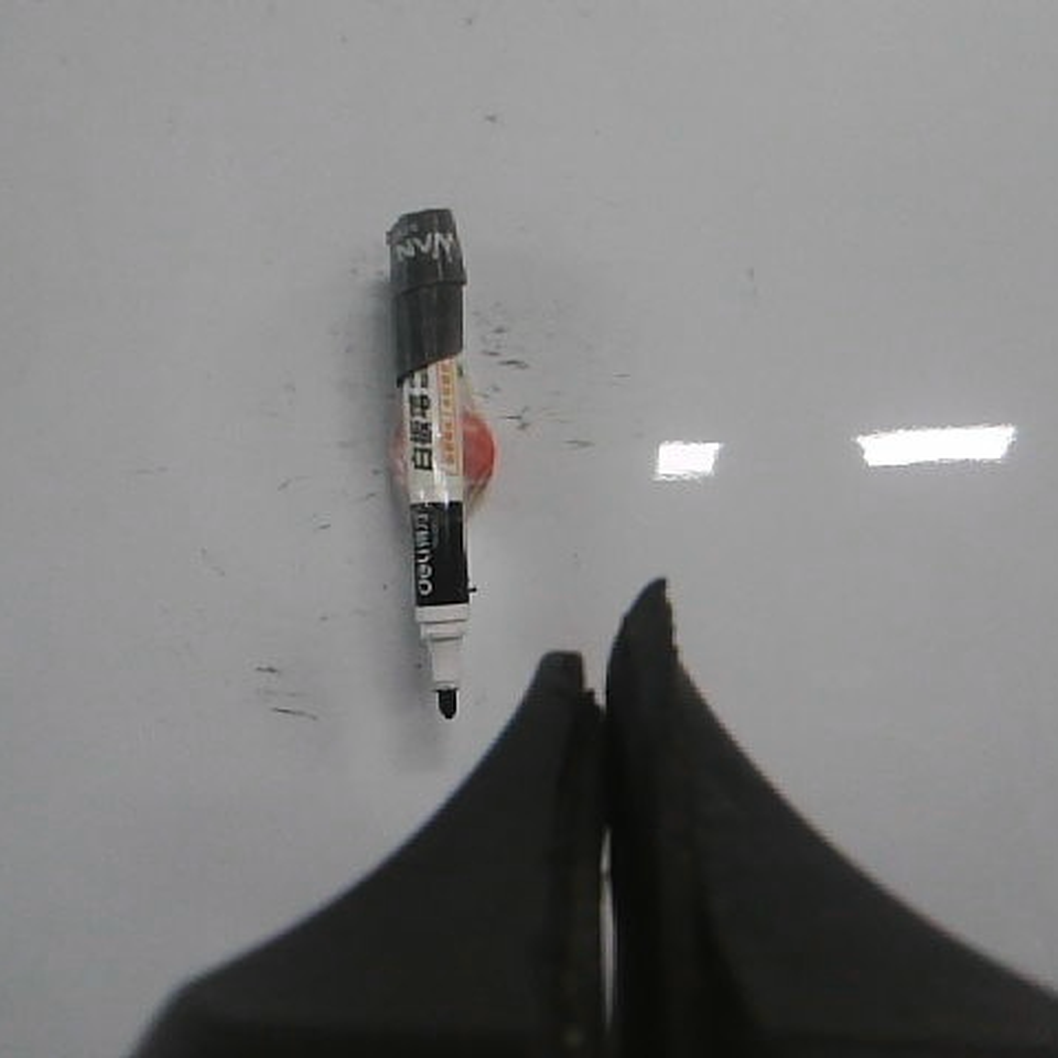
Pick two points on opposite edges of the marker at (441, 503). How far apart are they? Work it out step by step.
Actual span ≈ 13.8 cm
Endpoints: (423, 212), (454, 712)
Span in pixels = √((454 − 423)² + (712 − 212)²) = 501 px
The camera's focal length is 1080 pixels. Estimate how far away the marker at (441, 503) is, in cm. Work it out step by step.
Distance = focal length × actual span / span in pixels = 1080 × 13.8 / 501 = 29.7 cm
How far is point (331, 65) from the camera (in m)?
0.327
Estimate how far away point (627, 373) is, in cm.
32.3
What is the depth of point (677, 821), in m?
0.083
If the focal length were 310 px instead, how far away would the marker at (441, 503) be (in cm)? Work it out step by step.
Distance = focal length × actual span / span in pixels = 310 × 13.8 / 501 = 8.5 cm
